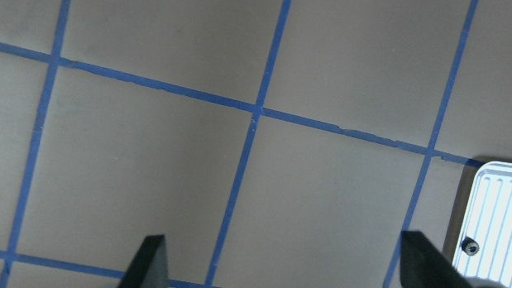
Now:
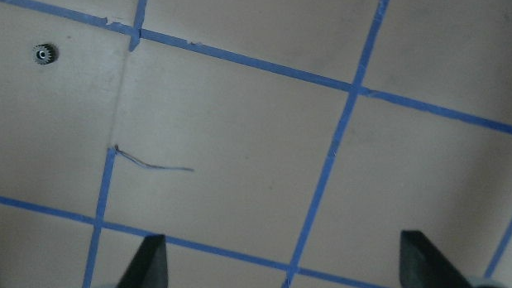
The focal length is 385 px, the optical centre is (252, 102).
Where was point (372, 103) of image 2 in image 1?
[74, 74]
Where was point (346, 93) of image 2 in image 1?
[46, 64]
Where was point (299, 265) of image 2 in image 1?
[18, 251]
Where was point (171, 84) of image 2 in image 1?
out of view
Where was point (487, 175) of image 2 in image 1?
[200, 145]
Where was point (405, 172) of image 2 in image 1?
[118, 144]
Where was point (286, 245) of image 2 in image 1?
[0, 229]
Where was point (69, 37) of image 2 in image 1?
out of view
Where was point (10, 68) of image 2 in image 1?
out of view
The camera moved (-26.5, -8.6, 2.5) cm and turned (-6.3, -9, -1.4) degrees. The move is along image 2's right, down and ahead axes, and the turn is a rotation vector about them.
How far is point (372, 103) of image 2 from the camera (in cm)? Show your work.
Same point in image 1: (74, 74)
Lens distortion: small
Corrected for the turn = (74, 74) rotated by (6.3, 9, 1.4) degrees = (142, 30)
Parallax in x = 142 - 372 = -230 px
Pixels from centre = 142 - 252 = -110 px
Depth = (focal length × move right - pixels from centre × move ahead) / parallax = (385 × (-26.5) - (-110) × 2.5) / (-230) = (-10202.5 - (-275)) / (-230) = -9927.5 / (-230) = 43.2 cm
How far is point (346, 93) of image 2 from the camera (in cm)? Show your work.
Same point in image 1: (46, 64)
Lens distortion: small
Corrected for the turn = (46, 64) rotated by (6.3, 9, 1.4) degrees = (117, 20)
Parallax in x = 117 - 346 = -229 px
Pixels from centre = 117 - 252 = -135 px
Depth = (focal length × move right - pixels from centre × move ahead) / parallax = (385 × (-26.5) - (-135) × 2.5) / (-229) = (-10202.5 - (-337.5)) / (-229) = -9865 / (-229) = 43.1 cm
